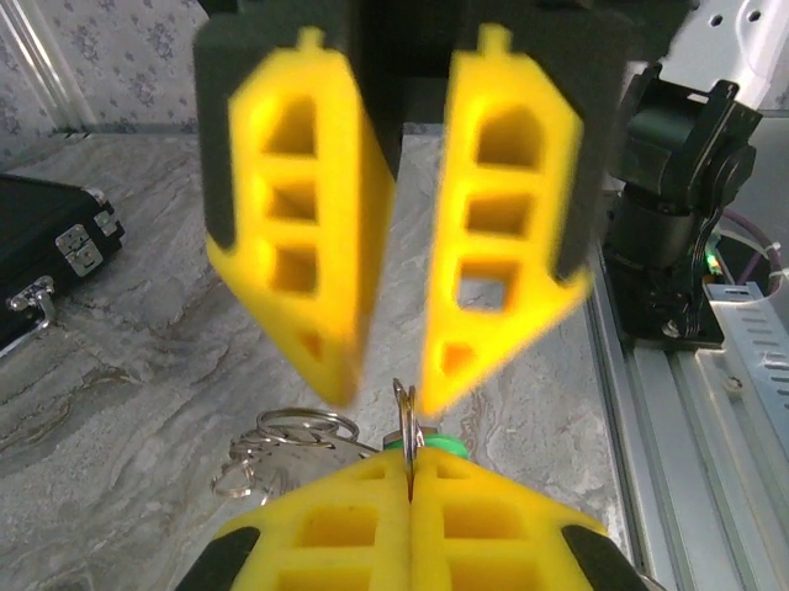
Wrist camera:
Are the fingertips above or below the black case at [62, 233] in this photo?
below
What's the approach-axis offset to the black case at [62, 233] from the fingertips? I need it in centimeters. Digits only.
30.7
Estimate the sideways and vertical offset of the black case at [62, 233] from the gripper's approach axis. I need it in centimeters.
28.5 to the left, 5.2 down
